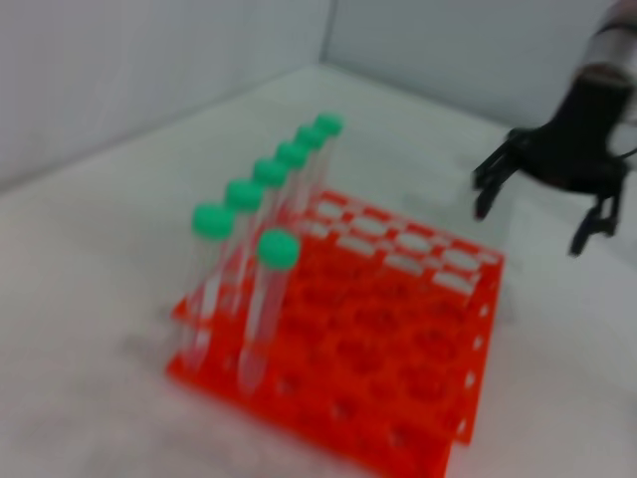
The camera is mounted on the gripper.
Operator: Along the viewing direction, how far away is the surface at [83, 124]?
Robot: 53.6 cm
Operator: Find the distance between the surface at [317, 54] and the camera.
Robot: 94.6 cm
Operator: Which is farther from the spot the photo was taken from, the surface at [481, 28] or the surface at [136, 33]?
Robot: the surface at [481, 28]
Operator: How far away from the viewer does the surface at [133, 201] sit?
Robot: 50.9 cm
